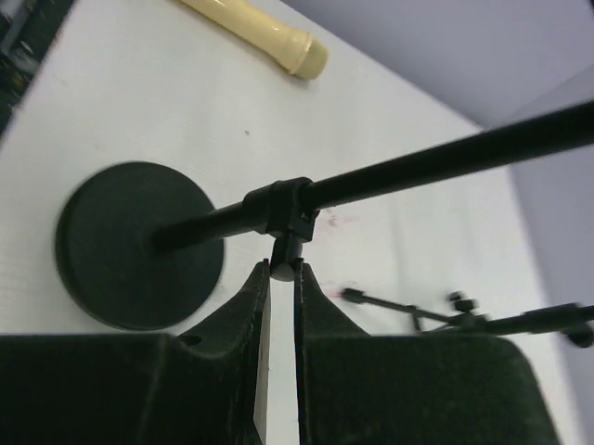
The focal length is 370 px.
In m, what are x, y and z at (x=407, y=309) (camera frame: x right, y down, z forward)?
(0.102, 0.080, 0.343)

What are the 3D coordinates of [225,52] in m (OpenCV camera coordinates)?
(-0.083, -0.192, 0.404)

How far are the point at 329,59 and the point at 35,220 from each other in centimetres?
41.2

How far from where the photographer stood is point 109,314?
0.226 metres

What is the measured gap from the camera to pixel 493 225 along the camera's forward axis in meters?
0.578

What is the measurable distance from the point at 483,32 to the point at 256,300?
0.653m

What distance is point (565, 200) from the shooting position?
0.607 m

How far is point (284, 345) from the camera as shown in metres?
0.310

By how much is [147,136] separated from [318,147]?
7.53 inches

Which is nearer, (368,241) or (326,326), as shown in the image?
(326,326)

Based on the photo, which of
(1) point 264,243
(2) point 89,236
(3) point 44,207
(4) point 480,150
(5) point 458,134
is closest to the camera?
(4) point 480,150

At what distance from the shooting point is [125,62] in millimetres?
331

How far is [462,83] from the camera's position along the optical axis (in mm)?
665

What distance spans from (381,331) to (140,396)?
36.4 cm

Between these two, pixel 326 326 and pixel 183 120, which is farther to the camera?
pixel 183 120

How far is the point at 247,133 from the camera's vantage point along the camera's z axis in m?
0.376

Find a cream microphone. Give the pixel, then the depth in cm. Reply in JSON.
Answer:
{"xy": [255, 30], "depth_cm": 40.1}

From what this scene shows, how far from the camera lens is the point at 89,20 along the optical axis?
0.328 metres
